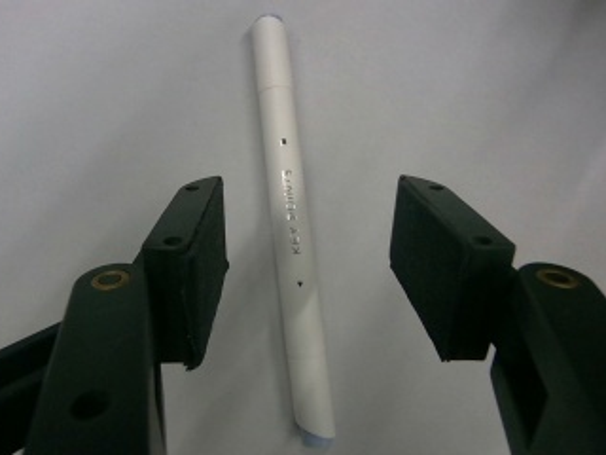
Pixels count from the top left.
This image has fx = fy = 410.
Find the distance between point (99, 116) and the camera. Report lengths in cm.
approx. 14.0 centimeters
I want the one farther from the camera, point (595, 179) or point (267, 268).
point (595, 179)
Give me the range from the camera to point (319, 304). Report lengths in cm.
approx. 14.2 centimeters
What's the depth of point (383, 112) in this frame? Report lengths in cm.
approx. 16.3 centimeters
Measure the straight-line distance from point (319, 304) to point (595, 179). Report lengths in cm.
approx. 13.3 centimeters
